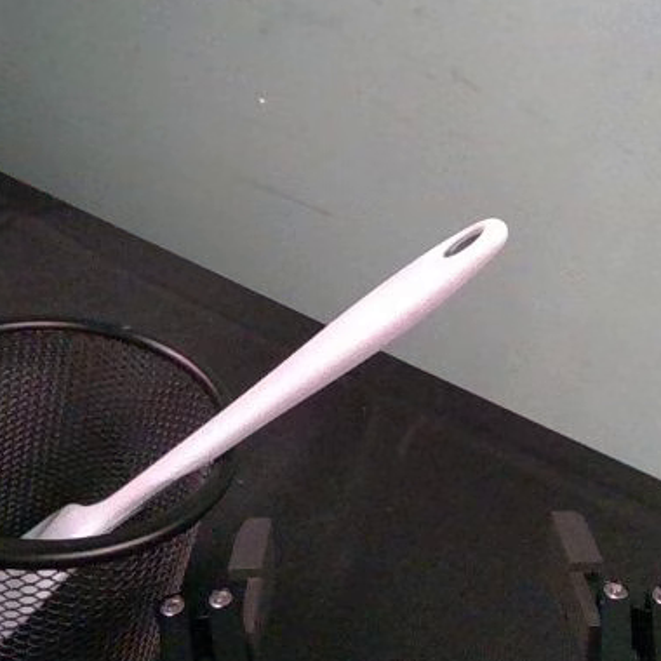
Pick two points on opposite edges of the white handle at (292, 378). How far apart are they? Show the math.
Real span ≈ 12.9 cm
Edge pixels: (97, 519), (505, 227)
Span in the image = √((505 − 97)² + (519 − 227)²) = 502 px
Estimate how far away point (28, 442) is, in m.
0.210
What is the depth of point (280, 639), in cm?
26.0
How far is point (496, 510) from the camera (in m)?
0.349
